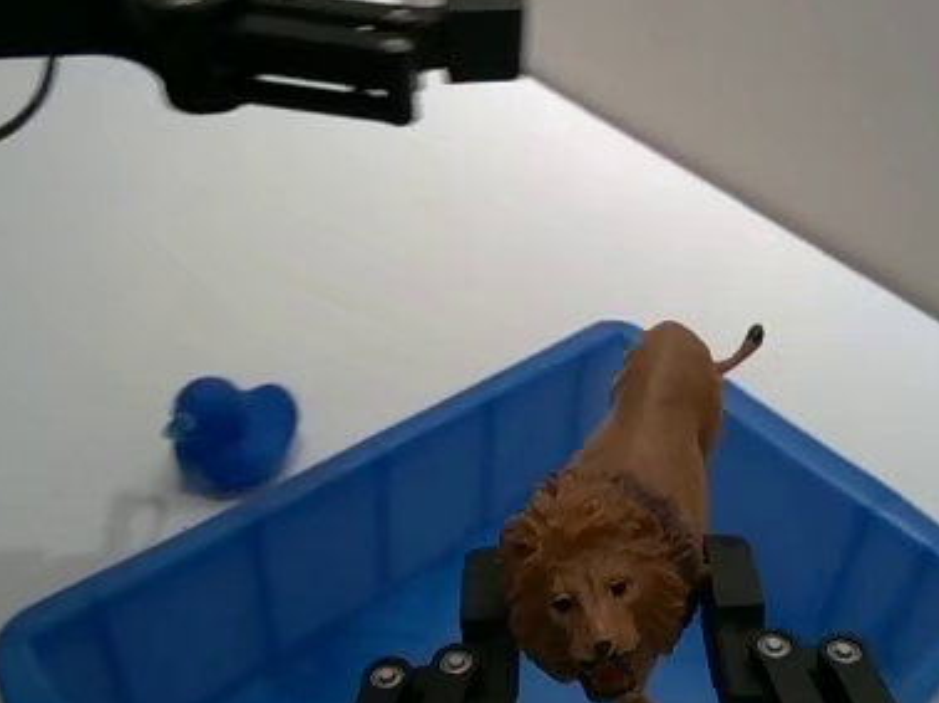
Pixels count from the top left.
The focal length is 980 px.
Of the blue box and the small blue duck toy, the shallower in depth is the blue box.
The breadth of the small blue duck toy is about 48 mm.
